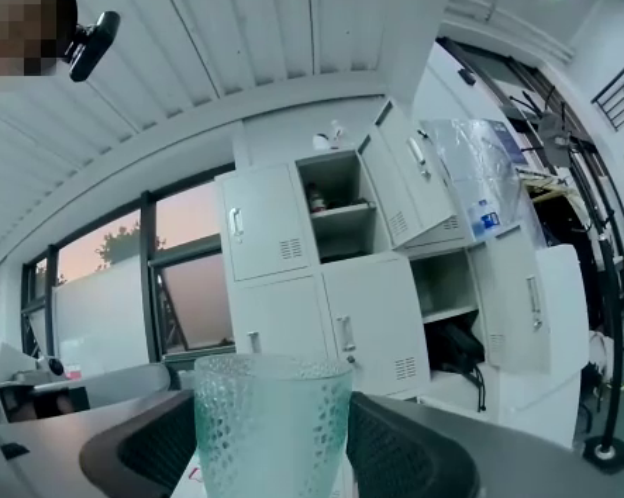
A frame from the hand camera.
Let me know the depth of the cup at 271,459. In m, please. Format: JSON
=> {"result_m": 0.052}
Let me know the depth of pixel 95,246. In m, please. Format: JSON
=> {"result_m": 1.526}
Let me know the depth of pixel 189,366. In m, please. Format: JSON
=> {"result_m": 1.187}
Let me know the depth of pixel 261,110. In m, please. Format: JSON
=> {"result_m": 1.438}
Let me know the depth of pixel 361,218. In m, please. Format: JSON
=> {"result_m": 0.907}
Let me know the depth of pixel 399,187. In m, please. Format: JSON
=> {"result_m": 0.662}
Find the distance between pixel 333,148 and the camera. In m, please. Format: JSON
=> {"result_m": 0.835}
